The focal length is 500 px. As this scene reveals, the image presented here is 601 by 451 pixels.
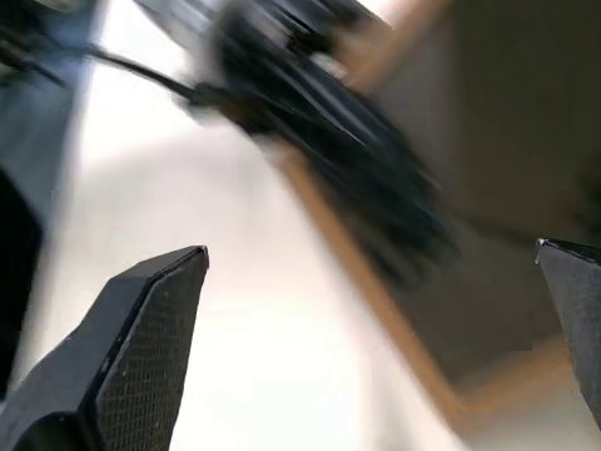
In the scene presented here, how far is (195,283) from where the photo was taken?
95mm

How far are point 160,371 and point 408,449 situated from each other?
0.152m

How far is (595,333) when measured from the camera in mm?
80

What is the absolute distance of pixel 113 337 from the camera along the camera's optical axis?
66 millimetres

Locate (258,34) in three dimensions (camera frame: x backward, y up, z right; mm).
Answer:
(-156, 61, -13)

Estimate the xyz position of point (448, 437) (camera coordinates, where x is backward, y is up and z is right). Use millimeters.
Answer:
(-192, -83, 58)

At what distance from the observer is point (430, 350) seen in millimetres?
189

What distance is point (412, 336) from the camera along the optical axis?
0.193 m

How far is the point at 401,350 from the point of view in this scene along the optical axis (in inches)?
7.73

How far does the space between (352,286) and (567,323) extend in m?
0.161

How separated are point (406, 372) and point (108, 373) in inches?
6.81

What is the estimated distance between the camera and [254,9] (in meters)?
0.155

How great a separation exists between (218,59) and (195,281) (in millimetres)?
94

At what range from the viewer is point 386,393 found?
8.33 inches

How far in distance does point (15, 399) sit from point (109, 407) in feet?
0.035

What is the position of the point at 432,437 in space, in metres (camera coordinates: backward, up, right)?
(-0.195, -0.084, 0.052)

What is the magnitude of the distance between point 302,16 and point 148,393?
0.124 meters

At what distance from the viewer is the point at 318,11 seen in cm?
15.5
